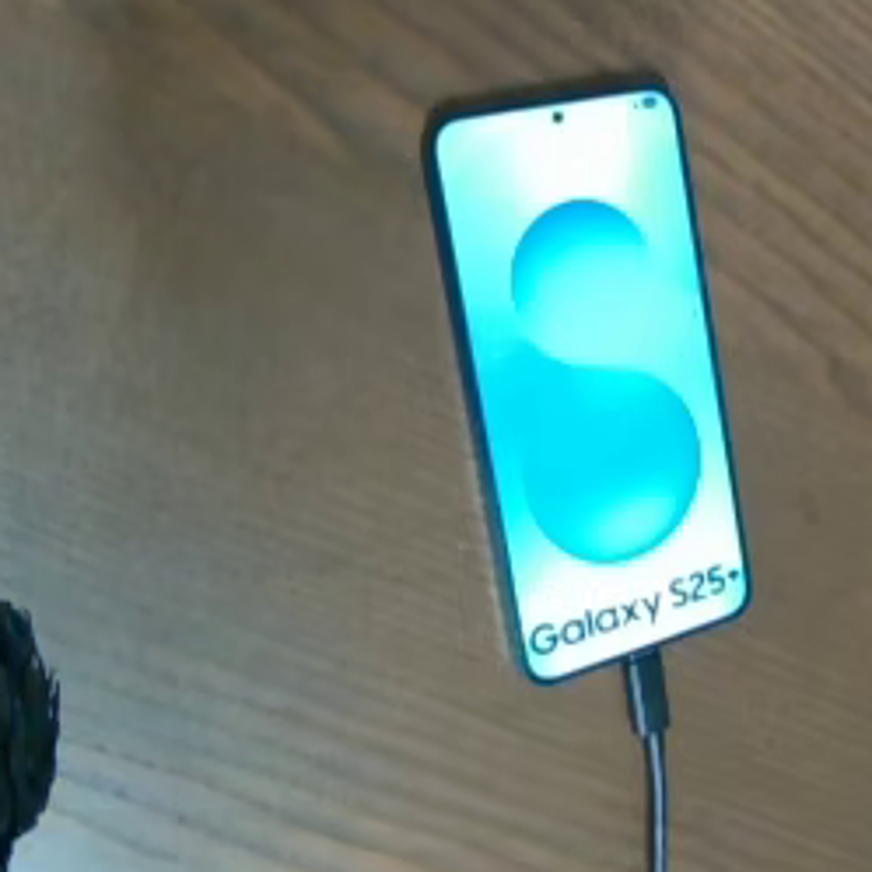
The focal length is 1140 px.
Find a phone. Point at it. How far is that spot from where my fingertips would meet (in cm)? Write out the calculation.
Where the fingertips would meet: at (512, 719), depth ≈ 9.5 cm
Phone: at (551, 159), depth ≈ 30.4 cm
Forward = object depth − fingertip depth = 30.4 − 9.5 = 20.9 cm
Right of the fingertips ≈ 0.8 cm
Down from the fingertips ≈ -7.6 cm
Straight-line distance = √(forward² + right² + down²) = √(20.9² + 0.8² + (-7.6)²) = 22.3 cm
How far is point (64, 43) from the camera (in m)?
0.26
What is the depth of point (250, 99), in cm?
28.1
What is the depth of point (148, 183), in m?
0.27
